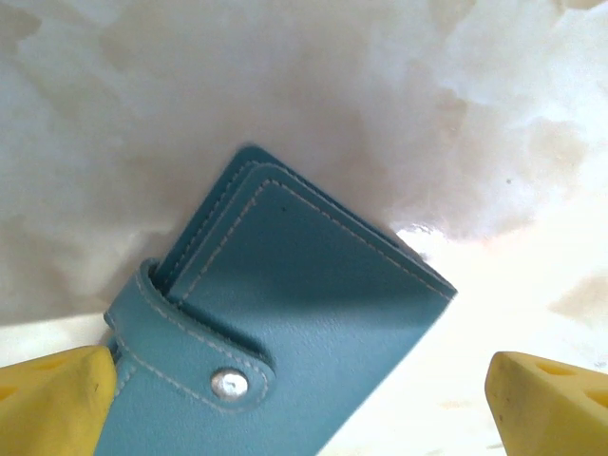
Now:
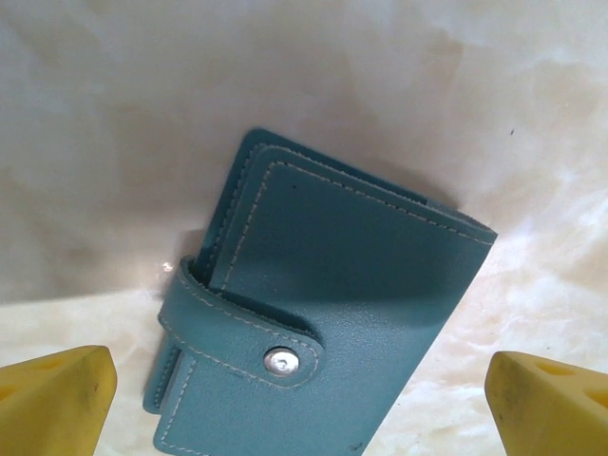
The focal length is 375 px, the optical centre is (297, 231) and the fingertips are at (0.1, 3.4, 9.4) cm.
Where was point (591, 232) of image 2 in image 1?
[580, 270]
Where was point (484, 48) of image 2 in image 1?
[486, 106]
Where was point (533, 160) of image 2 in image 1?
[527, 205]
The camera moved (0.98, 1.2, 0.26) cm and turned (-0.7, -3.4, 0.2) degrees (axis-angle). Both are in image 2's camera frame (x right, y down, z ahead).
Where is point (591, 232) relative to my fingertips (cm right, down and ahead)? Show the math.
Same point in image 1: (580, 270)
Lens distortion: small
With the camera's turn undone = (580, 270) rotated by (0.7, 3.4, -0.2) degrees = (616, 266)
Disparity in y = 266 − 232 = 34 px
Pixels from centre = 266 − 231 = 35 px
Depth = (focal length × move down − pixels from centre × move ahead) / disparity = (375 × 1.2 − 35 × 0.26) / 34 = (450 − 9.1) / 34 = 440.9 / 34 = 13.0 cm
Right of the camera = (x − centre x) × depth / focal length = (591 − 297) × 13.0 / 375 = 10.2 cm
Down from the camera = (y − centre y) × depth / focal length = (232 − 231) × 13.0 / 375 = 0.0 cm
From the fingertips = (right, down, depth) − fingertips = (10.2, 0.0, 13.0) − (0.1, 3.4, 9.4) = (10.1, -3.4, 3.6) cm
Between the fingers? no
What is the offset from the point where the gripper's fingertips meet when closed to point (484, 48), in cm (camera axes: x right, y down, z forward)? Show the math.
Same point in image 1: (486, 106)
Lens distortion: small
With the camera's turn undone = (486, 106) rotated by (0.7, 3.4, -0.2) degrees = (515, 96)
Disparity in y = 96 − 48 = 48 px
Pixels from centre = 96 − 231 = -135 px
Depth = (focal length × move down − pixels from centre × move ahead) / disparity = (375 × 1.2 − (-135) × 0.26) / 48 = (450 − (-35.1)) / 48 = 485.1 / 48 = 10.1 cm
Right of the camera = (x − centre x) × depth / focal length = (484 − 297) × 10.1 / 375 = 5.0 cm
Down from the camera = (y − centre y) × depth / focal length = (48 − 231) × 10.1 / 375 = -4.9 cm
From the fingertips = (right, down, depth) − fingertips = (5.0, -4.9, 10.1) − (0.1, 3.4, 9.4) = (4.9, -8.3, 0.7) cm
Between the fingers? no
